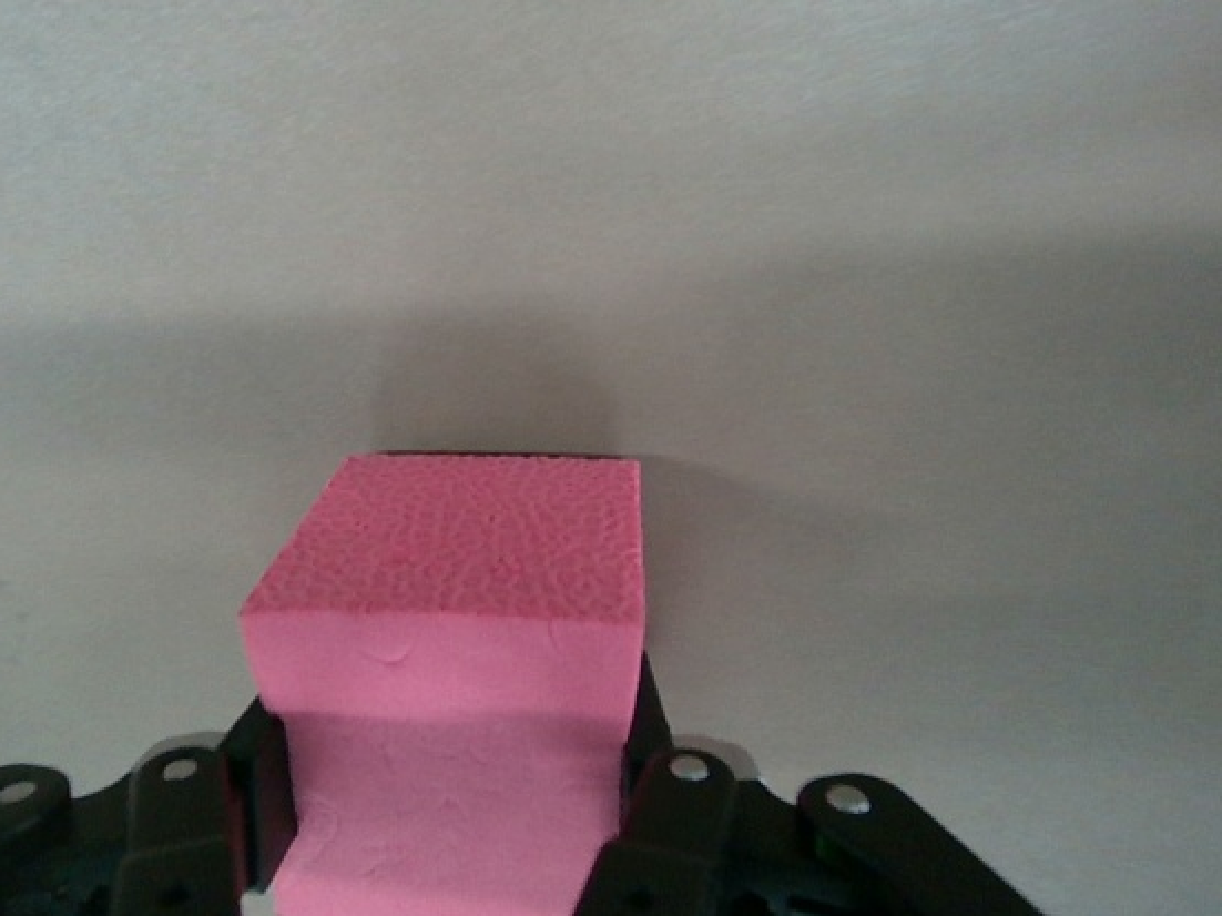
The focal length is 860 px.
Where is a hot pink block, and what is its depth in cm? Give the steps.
Pixel: (446, 622)
Edges: (258, 687), (635, 687)
Apparent span = 635 - 258 = 377 px
True span ≈ 5.5 cm
Distance = focal length · true span / apparent span = 860 · 5.5 / 377 = 12.5 cm
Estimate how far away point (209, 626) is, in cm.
19.6
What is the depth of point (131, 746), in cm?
20.8
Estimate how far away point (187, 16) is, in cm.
16.2
